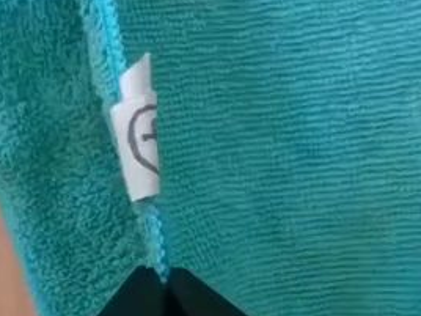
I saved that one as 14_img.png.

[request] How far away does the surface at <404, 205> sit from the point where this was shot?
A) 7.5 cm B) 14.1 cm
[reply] B) 14.1 cm
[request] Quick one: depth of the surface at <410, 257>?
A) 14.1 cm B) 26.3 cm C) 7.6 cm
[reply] A) 14.1 cm
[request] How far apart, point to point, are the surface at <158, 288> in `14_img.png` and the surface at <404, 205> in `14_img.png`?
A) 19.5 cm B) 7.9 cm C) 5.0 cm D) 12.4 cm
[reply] B) 7.9 cm
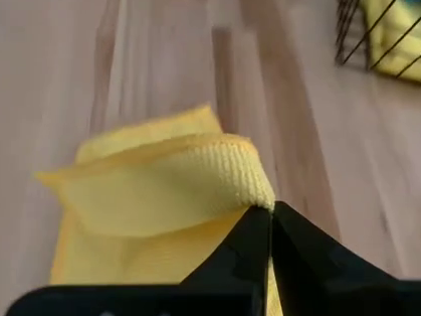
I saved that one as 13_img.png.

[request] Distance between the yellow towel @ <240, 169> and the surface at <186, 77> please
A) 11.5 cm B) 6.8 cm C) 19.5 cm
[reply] C) 19.5 cm
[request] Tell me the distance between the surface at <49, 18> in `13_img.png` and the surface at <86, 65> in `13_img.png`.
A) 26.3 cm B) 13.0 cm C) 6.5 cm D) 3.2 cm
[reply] C) 6.5 cm
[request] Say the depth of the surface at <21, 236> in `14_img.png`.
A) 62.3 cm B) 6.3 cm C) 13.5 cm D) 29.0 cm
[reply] C) 13.5 cm
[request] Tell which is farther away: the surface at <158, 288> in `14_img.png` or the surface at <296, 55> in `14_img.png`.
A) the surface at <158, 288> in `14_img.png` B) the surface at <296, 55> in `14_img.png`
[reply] B) the surface at <296, 55> in `14_img.png`
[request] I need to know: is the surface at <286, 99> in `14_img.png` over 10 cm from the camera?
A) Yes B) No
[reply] A) Yes
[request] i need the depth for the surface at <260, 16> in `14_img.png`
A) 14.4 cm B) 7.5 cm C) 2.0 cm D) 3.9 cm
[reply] A) 14.4 cm
